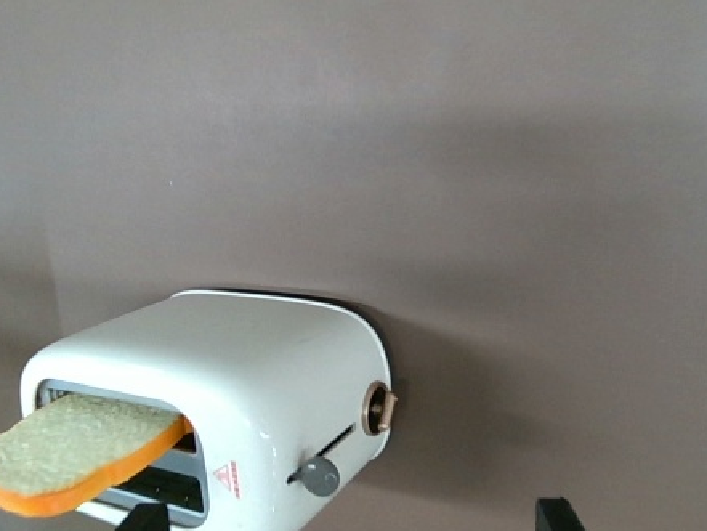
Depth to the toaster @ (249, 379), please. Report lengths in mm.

368

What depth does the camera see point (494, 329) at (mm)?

438

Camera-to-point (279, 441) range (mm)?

357

